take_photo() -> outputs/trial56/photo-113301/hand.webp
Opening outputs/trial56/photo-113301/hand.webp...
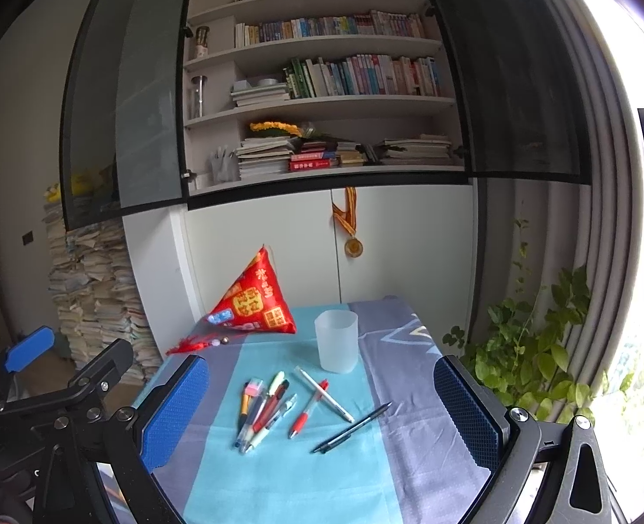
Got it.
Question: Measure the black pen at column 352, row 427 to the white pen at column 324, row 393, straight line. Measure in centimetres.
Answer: 8.1

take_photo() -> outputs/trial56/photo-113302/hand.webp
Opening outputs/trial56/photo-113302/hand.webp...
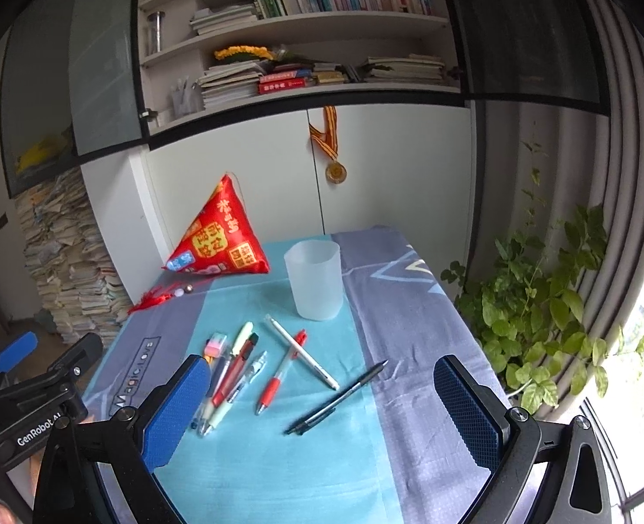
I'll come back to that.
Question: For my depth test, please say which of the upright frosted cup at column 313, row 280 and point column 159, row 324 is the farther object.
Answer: point column 159, row 324

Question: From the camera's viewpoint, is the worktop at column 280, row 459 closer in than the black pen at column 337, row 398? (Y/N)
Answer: Y

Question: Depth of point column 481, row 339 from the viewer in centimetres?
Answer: 57.0

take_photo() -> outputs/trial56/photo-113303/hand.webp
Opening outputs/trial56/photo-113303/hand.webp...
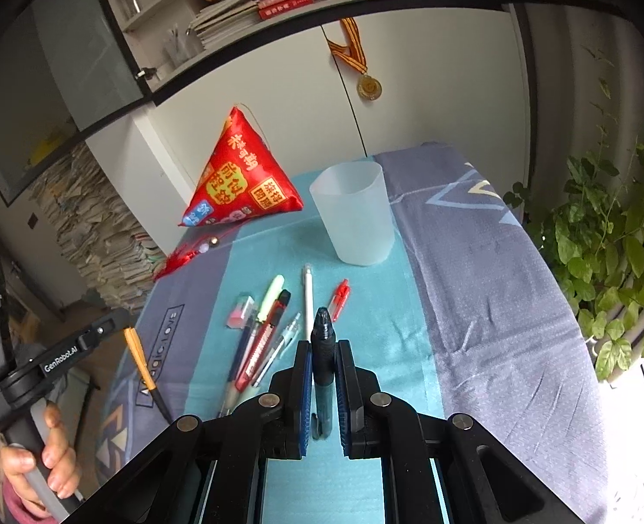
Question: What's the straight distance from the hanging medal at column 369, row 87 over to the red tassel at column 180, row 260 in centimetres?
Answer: 57.2

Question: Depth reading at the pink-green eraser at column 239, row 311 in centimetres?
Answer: 29.4

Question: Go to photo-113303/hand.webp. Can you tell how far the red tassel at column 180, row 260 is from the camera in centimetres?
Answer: 44.1

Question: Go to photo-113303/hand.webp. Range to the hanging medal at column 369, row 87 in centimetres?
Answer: 54.8

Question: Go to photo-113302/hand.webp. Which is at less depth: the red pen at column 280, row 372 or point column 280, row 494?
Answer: point column 280, row 494

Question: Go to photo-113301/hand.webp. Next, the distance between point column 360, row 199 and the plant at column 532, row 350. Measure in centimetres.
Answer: 69.6

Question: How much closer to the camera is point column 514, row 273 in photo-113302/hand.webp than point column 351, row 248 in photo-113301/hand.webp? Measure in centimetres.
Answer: 44.5

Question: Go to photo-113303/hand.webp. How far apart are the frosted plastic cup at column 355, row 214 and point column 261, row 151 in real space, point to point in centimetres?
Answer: 24.1

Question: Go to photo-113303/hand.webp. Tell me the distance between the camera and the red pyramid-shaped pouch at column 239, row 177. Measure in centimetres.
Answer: 38.8

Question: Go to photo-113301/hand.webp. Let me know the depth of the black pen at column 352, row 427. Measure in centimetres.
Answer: 31.5

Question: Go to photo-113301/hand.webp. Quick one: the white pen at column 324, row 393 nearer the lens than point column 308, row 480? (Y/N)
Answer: N

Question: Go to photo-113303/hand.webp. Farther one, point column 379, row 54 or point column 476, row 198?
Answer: point column 379, row 54

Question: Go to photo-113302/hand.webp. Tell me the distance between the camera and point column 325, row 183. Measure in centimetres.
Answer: 77.3

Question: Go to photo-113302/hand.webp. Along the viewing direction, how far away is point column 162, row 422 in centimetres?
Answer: 6.4

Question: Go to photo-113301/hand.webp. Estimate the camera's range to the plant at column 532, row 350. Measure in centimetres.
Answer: 50.4

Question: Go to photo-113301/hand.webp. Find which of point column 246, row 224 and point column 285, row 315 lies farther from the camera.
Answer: point column 246, row 224

